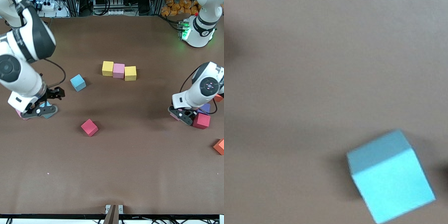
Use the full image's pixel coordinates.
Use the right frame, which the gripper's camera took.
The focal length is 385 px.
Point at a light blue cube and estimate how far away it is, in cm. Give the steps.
Position in the image: (390, 174)
Edges: (372, 141), (405, 213)
Size in pixels = sqrt((405 - 372)**2 + (213 - 141)**2) = 79 px
True size ~ 8.0 cm
Depth = focal length * true size / size in pixels = 385 * 8.0 / 79 = 39.0 cm
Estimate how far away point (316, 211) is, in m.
0.434
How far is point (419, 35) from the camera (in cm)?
37.3
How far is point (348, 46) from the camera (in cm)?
37.8
